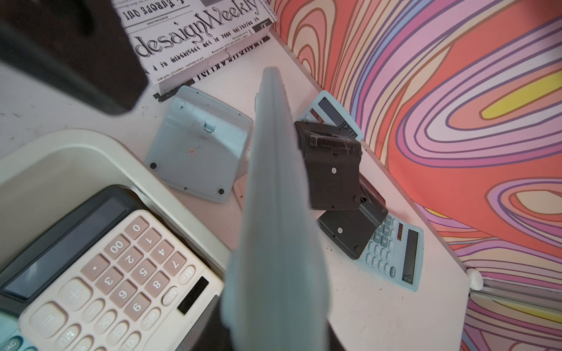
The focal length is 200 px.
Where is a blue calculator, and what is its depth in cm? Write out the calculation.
Position in the image: (393, 252)
Edge pixels: (385, 278), (411, 225)
Span in pixels = sqrt((411 - 385)**2 + (278 - 225)**2) = 59 px
True span ~ 12.1 cm
Depth = focal length * true span / span in pixels = 200 * 12.1 / 59 = 41.0 cm
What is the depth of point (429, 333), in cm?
41.0
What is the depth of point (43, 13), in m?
0.048
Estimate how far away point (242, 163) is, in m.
0.312
